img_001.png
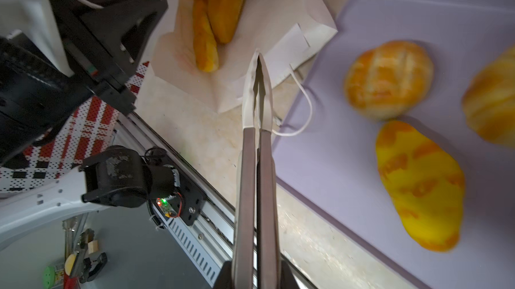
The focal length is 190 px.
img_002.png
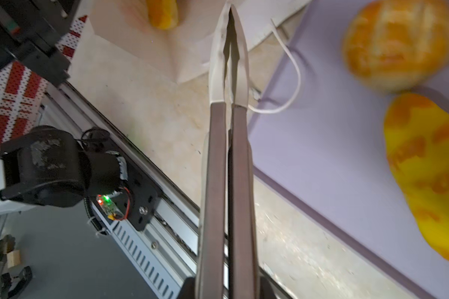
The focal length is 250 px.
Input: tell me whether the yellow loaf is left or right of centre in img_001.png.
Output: right
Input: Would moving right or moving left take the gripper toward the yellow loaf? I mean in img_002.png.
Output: right
